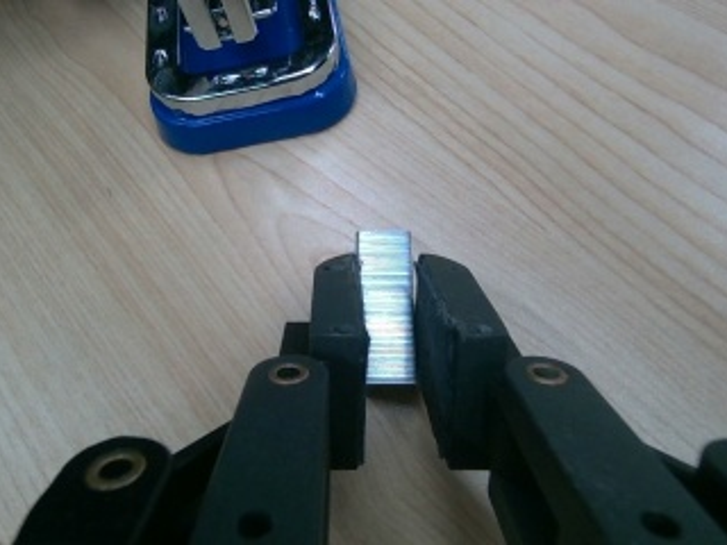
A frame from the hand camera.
<question>How far off is the surface at (423,103) from the surface at (482,182)?</question>
<answer>About 1.2in.</answer>
<question>how far away is the surface at (653,153) from the surface at (198,62)</question>
<answer>About 4.8in.</answer>
<question>From the viewpoint of this shot, is the surface at (482,182) under 7in away?</question>
<answer>Yep.</answer>
